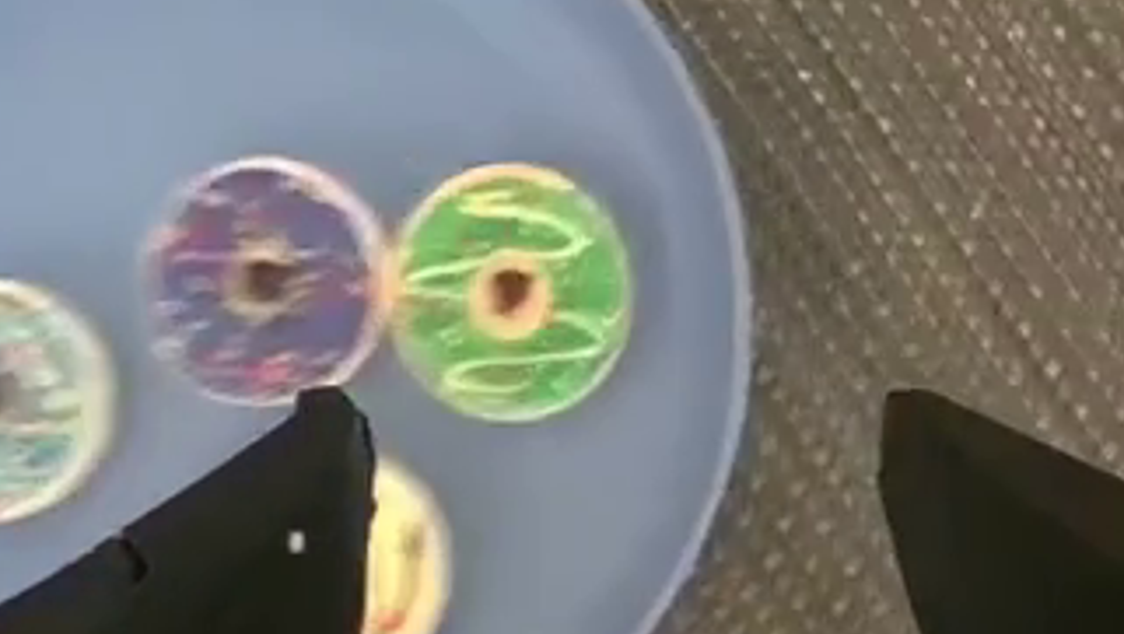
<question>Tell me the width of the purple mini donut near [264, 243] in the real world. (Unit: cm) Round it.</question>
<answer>4 cm.</answer>
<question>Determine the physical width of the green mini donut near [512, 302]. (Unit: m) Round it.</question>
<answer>0.04 m.</answer>
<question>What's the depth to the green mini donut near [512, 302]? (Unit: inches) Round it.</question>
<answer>8 in.</answer>
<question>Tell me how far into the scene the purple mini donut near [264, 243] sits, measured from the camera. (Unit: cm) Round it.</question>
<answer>21 cm.</answer>
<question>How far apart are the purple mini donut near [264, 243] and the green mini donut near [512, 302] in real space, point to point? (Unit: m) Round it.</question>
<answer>0.05 m.</answer>
